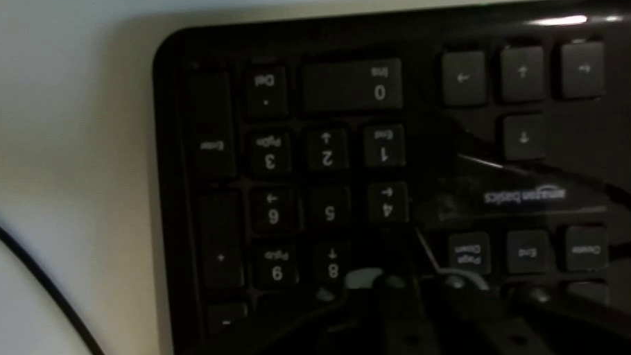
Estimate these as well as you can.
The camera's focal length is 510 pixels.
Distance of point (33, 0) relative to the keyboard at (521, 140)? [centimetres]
Straight line: 17.6 centimetres.
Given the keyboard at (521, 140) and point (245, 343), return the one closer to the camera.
The nearer one is point (245, 343).
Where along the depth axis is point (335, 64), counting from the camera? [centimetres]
The depth is 16.9 centimetres.
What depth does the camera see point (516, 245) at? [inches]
Somewhere near 6.7 inches.
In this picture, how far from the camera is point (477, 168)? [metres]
Roughly 0.170 metres from the viewpoint.
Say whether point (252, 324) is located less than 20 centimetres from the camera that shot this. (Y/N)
Y
